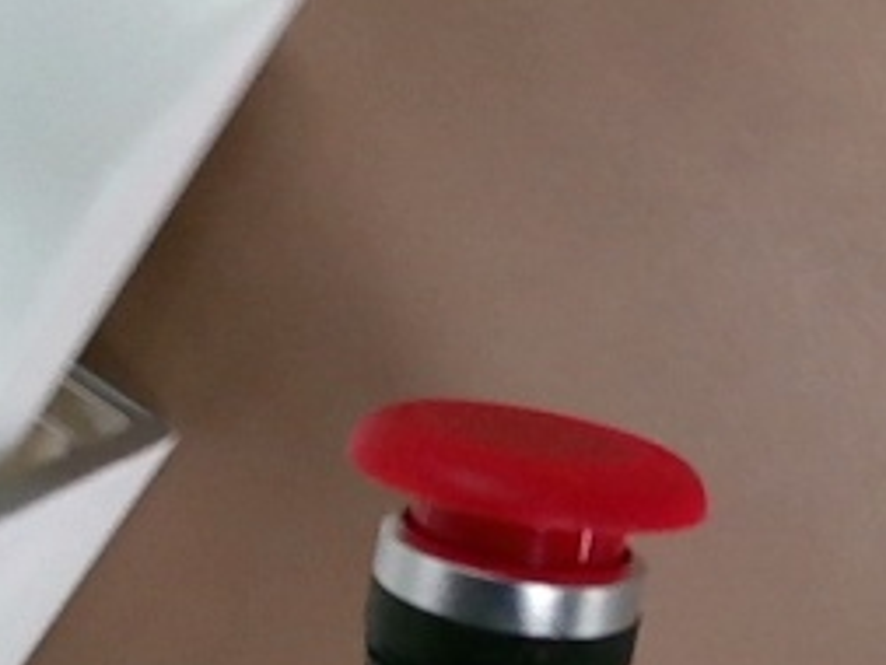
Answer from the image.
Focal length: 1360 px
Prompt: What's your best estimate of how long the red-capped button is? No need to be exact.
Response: roughly 4 cm

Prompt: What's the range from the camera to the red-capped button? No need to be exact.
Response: roughly 14 cm

